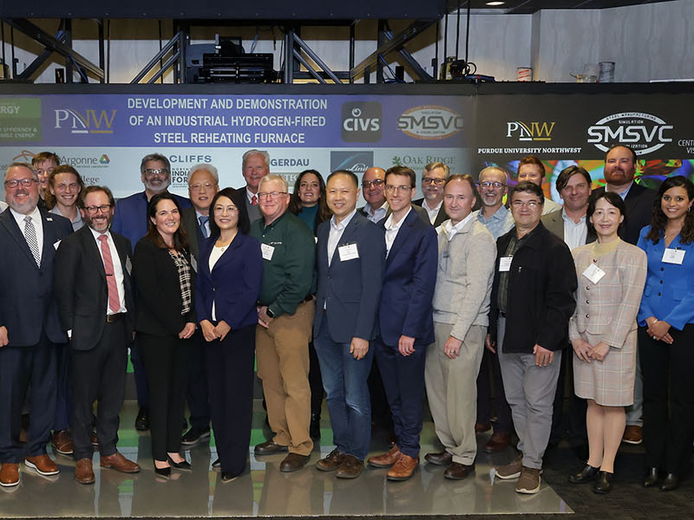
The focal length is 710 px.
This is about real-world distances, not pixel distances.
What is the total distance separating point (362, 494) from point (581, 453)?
1.47 meters

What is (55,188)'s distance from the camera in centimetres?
412

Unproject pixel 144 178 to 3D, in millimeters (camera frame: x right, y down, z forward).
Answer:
(-1326, -536, 4575)

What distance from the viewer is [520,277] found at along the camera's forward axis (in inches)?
149

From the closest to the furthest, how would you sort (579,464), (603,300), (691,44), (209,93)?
(603,300)
(579,464)
(209,93)
(691,44)

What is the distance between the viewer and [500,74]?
892cm

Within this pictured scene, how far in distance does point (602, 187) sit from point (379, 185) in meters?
1.92

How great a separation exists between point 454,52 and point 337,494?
635 centimetres

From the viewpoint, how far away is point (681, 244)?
3807mm

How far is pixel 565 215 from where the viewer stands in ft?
14.8

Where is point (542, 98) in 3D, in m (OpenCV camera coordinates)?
(1.56, -1.30, 5.90)

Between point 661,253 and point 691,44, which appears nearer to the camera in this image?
point 661,253

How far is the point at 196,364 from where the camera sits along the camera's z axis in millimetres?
4488

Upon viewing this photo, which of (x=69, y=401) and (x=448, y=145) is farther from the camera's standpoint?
(x=448, y=145)

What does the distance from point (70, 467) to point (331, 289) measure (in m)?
1.90

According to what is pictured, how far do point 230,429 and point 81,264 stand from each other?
3.99 ft

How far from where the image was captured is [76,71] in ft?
25.1

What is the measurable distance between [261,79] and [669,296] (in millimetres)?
3570

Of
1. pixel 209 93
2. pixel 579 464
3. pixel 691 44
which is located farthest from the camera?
pixel 691 44

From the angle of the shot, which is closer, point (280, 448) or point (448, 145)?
point (280, 448)

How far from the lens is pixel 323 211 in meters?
4.50

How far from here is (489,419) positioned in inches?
198

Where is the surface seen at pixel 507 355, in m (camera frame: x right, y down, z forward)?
(0.87, 0.53, 4.03)
